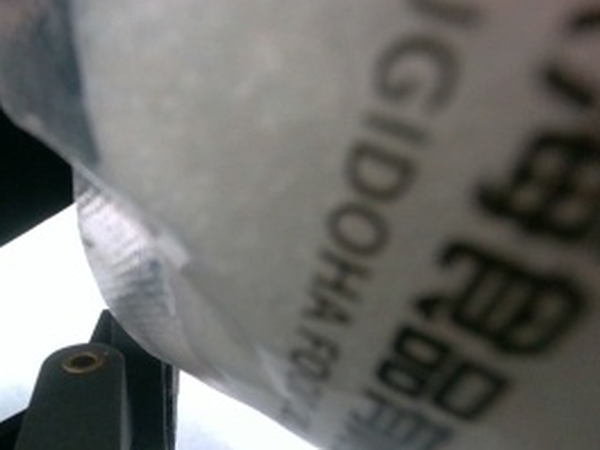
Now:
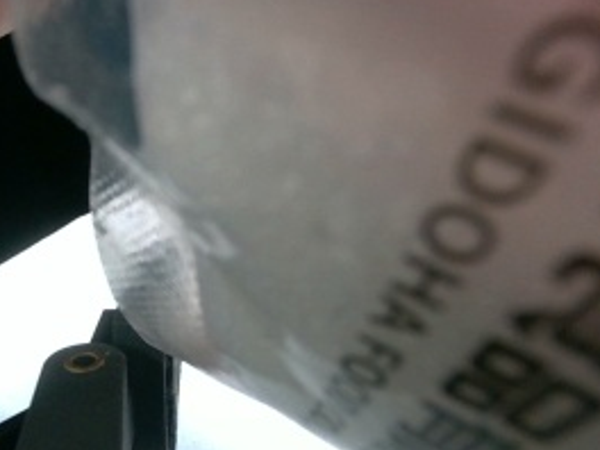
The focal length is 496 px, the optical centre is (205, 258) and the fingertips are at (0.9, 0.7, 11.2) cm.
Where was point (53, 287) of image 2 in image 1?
[54, 271]
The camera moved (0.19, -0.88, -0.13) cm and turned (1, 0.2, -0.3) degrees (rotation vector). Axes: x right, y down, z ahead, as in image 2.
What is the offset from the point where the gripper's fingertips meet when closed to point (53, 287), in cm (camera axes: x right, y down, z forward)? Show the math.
In image 1: (54, 271)
Lens distortion: small, but the shift is too small to rely on once the turn is undone
Estimated depth ≈ 33.4 cm
Right of the camera = (x − centre x) × depth ÷ focal length = (53 − 205) × 33.4 ÷ 496 = -10.2 cm
Down from the camera = (y − centre y) × depth ÷ focal length = (287 − 258) × 33.4 ÷ 496 = 2.0 cm
From the fingertips = (right, down, depth) − fingertips = (-10.2, 2.0, 33.4) − (0.9, 0.7, 11.2) = (-11.1, 1.3, 22.2) cm
Would the fingertips close on that exact spot? no
